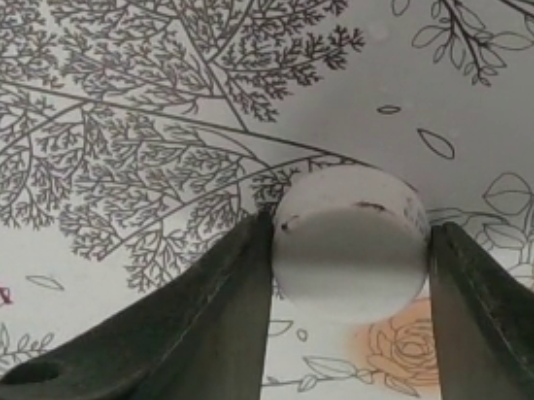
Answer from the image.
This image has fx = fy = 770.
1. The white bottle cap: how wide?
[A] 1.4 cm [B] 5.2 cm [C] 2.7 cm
[C]
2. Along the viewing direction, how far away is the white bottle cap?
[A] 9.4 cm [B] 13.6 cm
[B]
